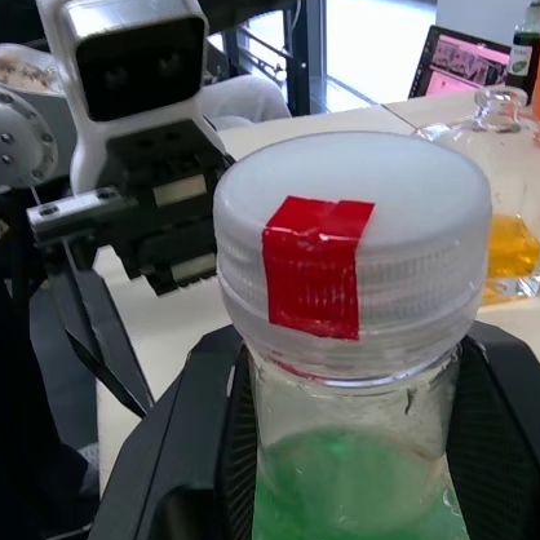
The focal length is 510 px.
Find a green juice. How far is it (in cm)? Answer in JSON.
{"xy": [361, 527], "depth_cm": 9.0}
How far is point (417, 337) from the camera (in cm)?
6.4
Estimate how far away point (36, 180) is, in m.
0.253
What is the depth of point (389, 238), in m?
0.058
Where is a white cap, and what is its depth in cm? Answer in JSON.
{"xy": [423, 243], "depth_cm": 5.9}
